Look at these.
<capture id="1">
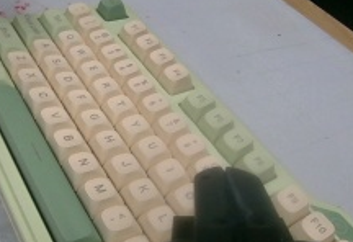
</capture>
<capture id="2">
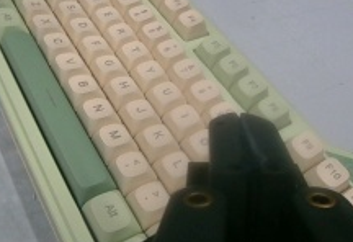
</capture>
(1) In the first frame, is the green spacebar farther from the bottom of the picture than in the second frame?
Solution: No.
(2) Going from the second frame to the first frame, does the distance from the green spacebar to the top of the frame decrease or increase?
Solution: Increase.
